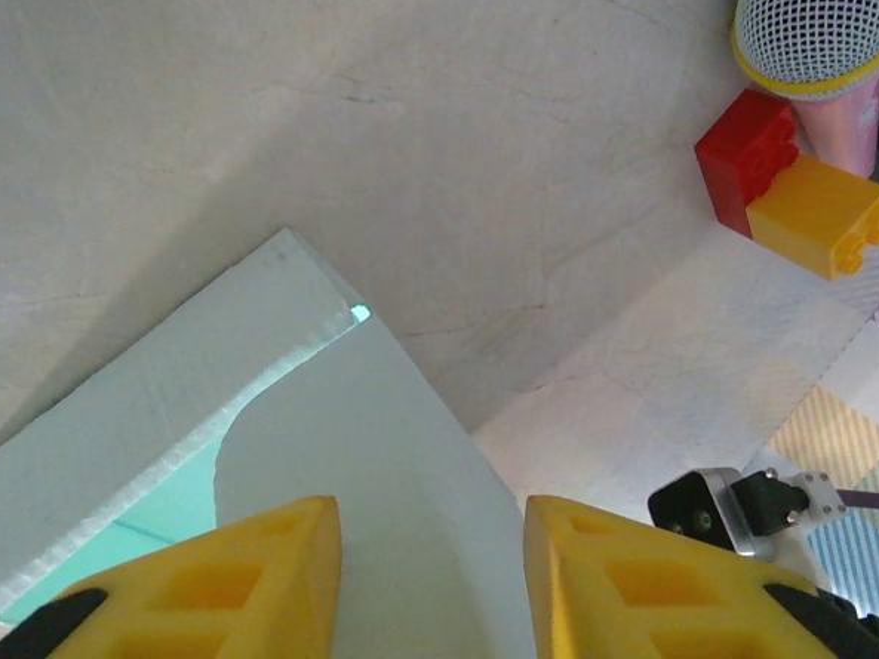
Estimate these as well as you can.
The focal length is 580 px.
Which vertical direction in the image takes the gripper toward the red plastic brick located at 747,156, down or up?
up
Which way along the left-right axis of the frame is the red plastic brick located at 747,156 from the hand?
right
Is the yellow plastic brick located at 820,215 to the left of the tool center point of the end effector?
no
